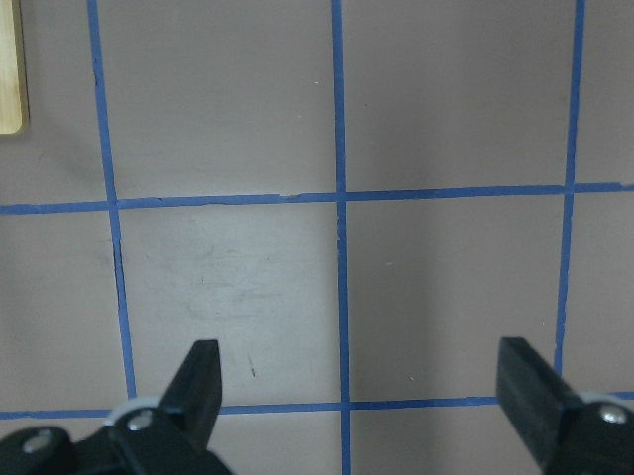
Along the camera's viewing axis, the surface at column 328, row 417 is fifty-three centimetres out.
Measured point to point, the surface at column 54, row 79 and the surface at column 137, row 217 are sixteen centimetres apart.
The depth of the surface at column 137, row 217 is forty-nine centimetres.
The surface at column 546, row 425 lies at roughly eleven centimetres from the camera.
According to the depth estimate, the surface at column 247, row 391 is fifty-two centimetres from the camera.
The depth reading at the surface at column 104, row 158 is forty-eight centimetres.
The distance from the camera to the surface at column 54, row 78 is forty-six centimetres.
